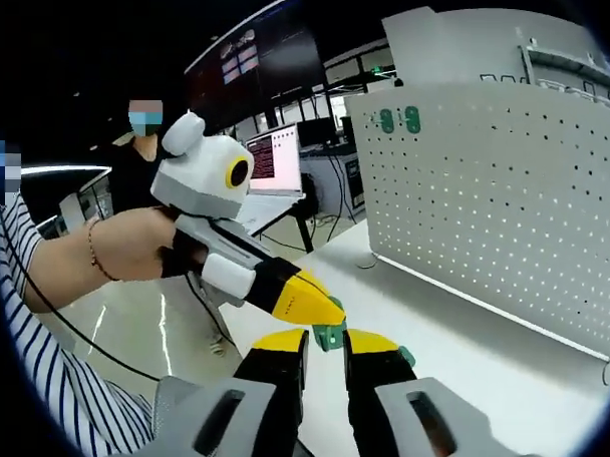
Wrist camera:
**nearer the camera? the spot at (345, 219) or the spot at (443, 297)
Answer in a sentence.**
The spot at (443, 297) is the nearer one.

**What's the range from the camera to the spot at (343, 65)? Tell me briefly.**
Estimated at 3269mm.

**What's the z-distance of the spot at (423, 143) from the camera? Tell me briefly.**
About 274mm from the camera.

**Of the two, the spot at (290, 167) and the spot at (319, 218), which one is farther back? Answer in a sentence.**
The spot at (319, 218) is more distant.

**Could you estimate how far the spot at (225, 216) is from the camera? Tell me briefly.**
180mm.

